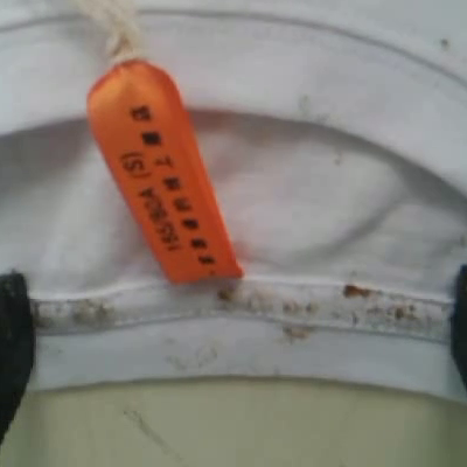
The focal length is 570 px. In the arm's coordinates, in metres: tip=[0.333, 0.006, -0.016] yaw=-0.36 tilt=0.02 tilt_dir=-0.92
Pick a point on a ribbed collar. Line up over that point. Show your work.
Ribbed collar: pixel (248, 329)
Spot straight below the gripper: (241, 304)
Offset right in the image ≈ 0.002 m
Offset up in the image ≈ -0.007 m
Image right, in the arm's axes = (cos(yaw), sin(yaw)) = (cos(-0.36), sin(-0.36)) = (0.936, -0.352)
Image up, in the arm's axes = (-sin(yaw), cos(yaw)) = (0.352, 0.936)
Move = offset right · image right + offset up · image up = 0.002 · (0.936, -0.352) + (-0.007) · (0.352, 0.936) = (-0.001, -0.007) m
New position = tip + move = (0.333, 0.006) + (-0.001, -0.007) = (0.332, -0.001) m
Distance to move = √((-0.001)² + (-0.007)²) = 0.007 m
Lined up before the move (within 0.02 m)? 0.007 < 0.02, so yes
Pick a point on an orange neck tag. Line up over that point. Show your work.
Orange neck tag: pixel (160, 175)
Spot straight below the gripper: (241, 304)
Offset right in the image ≈ -0.015 m
Offset up in the image ≈ 0.036 m
Image right, in the arm's axes = (cos(yaw), sin(yaw)) = (cos(-0.36), sin(-0.36)) = (0.936, -0.352)
Image up, in the arm's axes = (-sin(yaw), cos(yaw)) = (0.352, 0.936)
Move = offset right · image right + offset up · image up = -0.015 · (0.936, -0.352) + 0.036 · (0.352, 0.936) = (-0.001, 0.039) m
New position = tip + move = (0.333, 0.006) + (-0.001, 0.039) = (0.332, 0.045) m
Distance to move = √((-0.001)² + 0.039²) = 0.039 m
Lined up before the move (within 0.02 m)? 0.039 ≥ 0.02, so no
